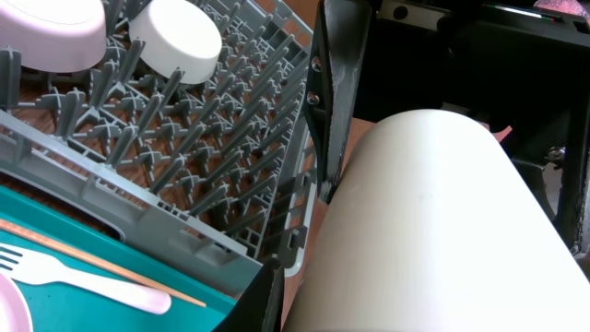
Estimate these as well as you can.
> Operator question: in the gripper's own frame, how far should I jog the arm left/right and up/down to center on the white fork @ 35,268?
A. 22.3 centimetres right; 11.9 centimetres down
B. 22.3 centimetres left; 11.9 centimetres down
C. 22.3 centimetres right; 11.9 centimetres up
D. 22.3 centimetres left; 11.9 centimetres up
B. 22.3 centimetres left; 11.9 centimetres down
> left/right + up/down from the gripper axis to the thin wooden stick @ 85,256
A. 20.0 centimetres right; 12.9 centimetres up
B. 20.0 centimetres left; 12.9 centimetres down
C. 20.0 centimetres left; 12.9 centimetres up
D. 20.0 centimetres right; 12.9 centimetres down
B. 20.0 centimetres left; 12.9 centimetres down
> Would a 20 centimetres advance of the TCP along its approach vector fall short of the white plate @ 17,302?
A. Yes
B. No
B. No
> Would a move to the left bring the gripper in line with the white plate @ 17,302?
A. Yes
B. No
A. Yes
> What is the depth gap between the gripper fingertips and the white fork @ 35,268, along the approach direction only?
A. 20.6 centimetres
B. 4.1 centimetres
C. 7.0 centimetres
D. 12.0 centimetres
D. 12.0 centimetres
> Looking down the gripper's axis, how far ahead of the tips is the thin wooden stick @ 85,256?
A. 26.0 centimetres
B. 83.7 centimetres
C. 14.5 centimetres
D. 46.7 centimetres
C. 14.5 centimetres
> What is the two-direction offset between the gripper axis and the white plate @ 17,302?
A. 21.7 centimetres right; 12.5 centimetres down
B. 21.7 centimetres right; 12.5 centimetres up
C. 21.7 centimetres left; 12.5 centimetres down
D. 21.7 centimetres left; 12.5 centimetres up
C. 21.7 centimetres left; 12.5 centimetres down
